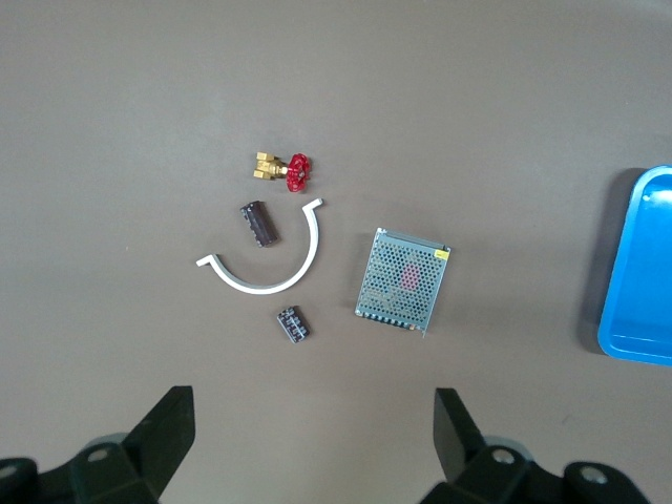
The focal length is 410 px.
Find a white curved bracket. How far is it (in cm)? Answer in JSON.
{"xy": [246, 288], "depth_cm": 58.0}
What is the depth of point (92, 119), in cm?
57.4
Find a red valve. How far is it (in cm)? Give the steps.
Position in the image: (299, 165)
Edge pixels: (294, 191), (302, 154)
Size in pixels = sqrt((302 - 294)^2 + (191 - 154)^2) = 38 px
True size: about 4.9 cm
Depth = focal length * true size / size in pixels = 410 * 4.9 / 38 = 52.9 cm
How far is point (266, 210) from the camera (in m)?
0.582
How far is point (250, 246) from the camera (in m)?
0.592
